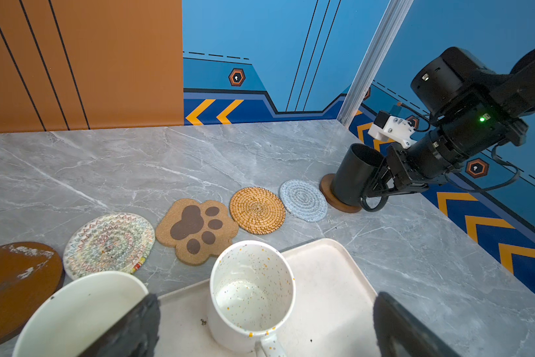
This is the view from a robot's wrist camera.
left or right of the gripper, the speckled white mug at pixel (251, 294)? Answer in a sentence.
The lateral correction needed for the speckled white mug at pixel (251, 294) is to the left.

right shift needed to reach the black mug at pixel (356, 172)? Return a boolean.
True

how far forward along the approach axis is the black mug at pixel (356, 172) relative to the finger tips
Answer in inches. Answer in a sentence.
Counting only the direction the gripper points, the black mug at pixel (356, 172) is ahead of the jaw tips by 13.1 in.

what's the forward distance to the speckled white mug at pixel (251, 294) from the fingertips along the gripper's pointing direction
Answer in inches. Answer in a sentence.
For the fingertips to be even with the speckled white mug at pixel (251, 294), the arm must advance 5.6 in.

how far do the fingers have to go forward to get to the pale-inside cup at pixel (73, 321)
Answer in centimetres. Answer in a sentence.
Ignoring sideways offset, the pale-inside cup at pixel (73, 321) is ahead of the fingertips along the gripper's pointing direction by 6.2 cm.

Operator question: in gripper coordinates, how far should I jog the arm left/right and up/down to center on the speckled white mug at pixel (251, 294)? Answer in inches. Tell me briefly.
The gripper should go 0.8 in left and 7.0 in down.

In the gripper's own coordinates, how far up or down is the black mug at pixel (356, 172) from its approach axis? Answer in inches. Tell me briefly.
It's 3.8 in down in the gripper's frame.

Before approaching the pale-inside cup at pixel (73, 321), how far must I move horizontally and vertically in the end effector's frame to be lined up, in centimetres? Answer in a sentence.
It's 16.9 cm left and 10.3 cm down in the gripper's frame.

